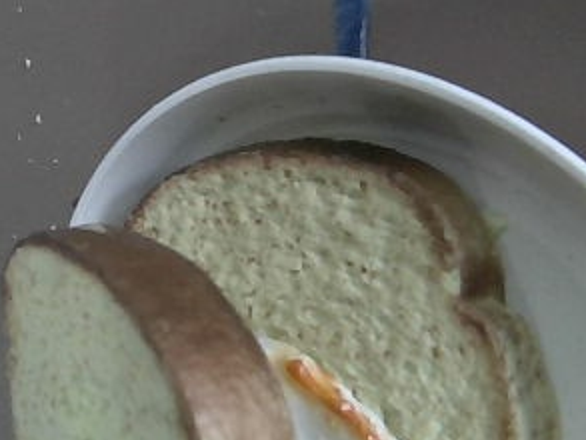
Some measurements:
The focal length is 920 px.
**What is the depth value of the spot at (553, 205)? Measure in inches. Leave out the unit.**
7.6

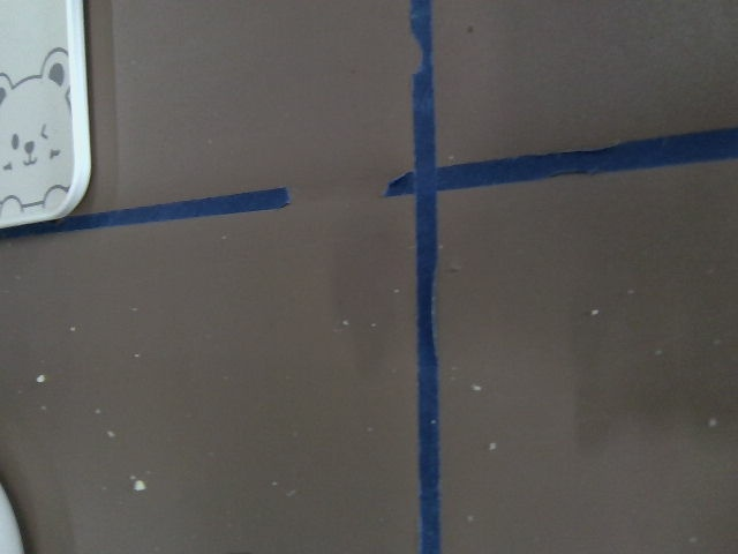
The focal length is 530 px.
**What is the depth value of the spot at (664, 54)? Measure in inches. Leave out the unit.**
7.1

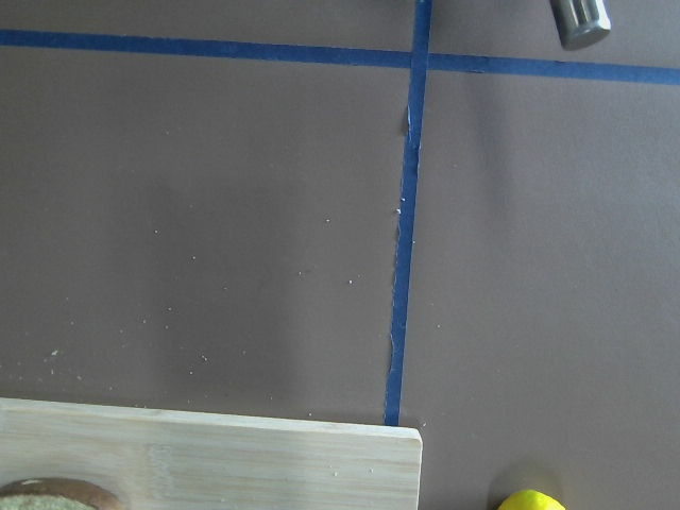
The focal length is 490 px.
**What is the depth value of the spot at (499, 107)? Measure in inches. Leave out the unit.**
12.3

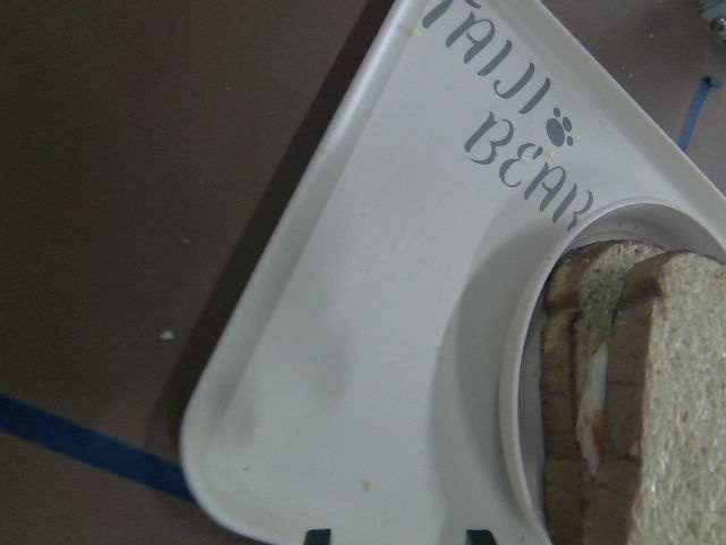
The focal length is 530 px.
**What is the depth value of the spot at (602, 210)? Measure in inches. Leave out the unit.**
10.4

